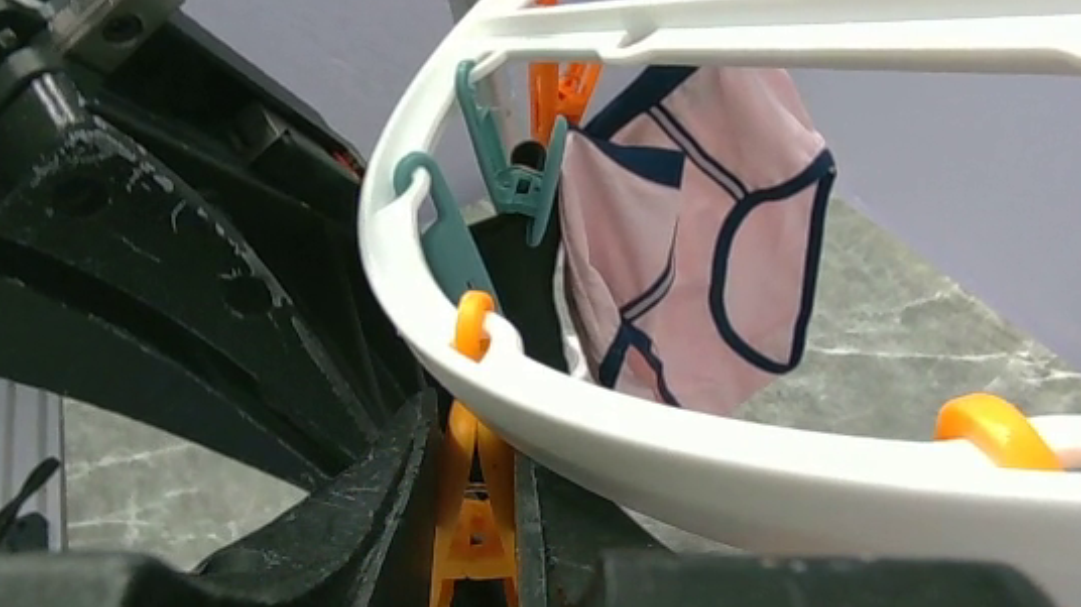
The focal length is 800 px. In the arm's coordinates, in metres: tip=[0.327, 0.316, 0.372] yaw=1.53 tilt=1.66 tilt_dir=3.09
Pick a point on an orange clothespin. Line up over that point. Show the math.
Orange clothespin: pixel (474, 549)
Where the gripper would land: (477, 417)
Error right in the image ≈ 0.000 m
Error up in the image ≈ -0.025 m
Image right, in the arm's axes = (cos(yaw), sin(yaw)) = (cos(1.53), sin(1.53)) = (0.041, 0.999)
Image up, in the arm's axes = (-sin(yaw), cos(yaw)) = (-0.999, 0.041)
Move = error right × image right + error up × image up = 0.000 × (0.041, 0.999) + (-0.025) × (-0.999, 0.041) = (0.025, -0.001) m
Goal = tip + move = (0.327, 0.316) + (0.025, -0.001) = (0.352, 0.315) m
Length of the move = √(0.025² + (-0.001)²) = 0.025 m
Already lined up (within 0.02 m)? 0.025 ≥ 0.02, so no
